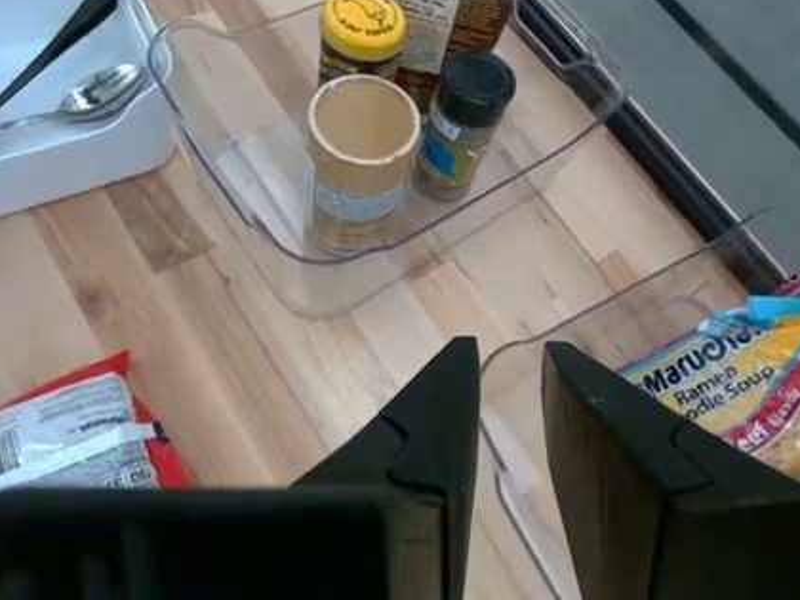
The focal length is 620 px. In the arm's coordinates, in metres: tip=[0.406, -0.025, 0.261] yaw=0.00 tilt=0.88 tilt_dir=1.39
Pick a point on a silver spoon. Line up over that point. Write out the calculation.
Silver spoon: at (98, 98)
Spot straight below the gripper: (368, 521)
Error right in the picture: about -0.189 m
Error up in the picture: about 0.234 m
Picture right, in the arm's axes = (cos(yaw), sin(yaw)) = (cos(0.00), sin(0.00)) = (1.000, 0.000)
Picture up, in the arm's axes = (-sin(yaw), cos(yaw)) = (0.000, 1.000)
Move = error right * picture right + error up * picture up = -0.189 * (1.000, 0.000) + 0.234 * (0.000, 1.000) = (-0.189, 0.234) m
Target = tip + move = (0.406, -0.025) + (-0.189, 0.234) = (0.217, 0.209) m
Distance to move = sqrt((-0.189)^2 + 0.234^2) = 0.301 m
Lined up already (within 0.02 m)? 0.301 >= 0.02, so no
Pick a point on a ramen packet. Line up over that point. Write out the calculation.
Ramen packet: at (766, 378)
Spot straight below the gripper: (368, 521)
Error right in the picture: about 0.203 m
Error up in the picture: about 0.069 m
Picture right, in the arm's axes = (cos(yaw), sin(yaw)) = (cos(0.00), sin(0.00)) = (1.000, 0.000)
Picture up, in the arm's axes = (-sin(yaw), cos(yaw)) = (0.000, 1.000)
Move = error right * picture right + error up * picture up = 0.203 * (1.000, 0.000) + 0.069 * (0.000, 1.000) = (0.203, 0.069) m
Target = tip + move = (0.406, -0.025) + (0.203, 0.069) = (0.609, 0.044) m
Distance to move = sqrt(0.203^2 + 0.069^2) = 0.214 m
Lined up already (within 0.02 m)? 0.214 >= 0.02, so no
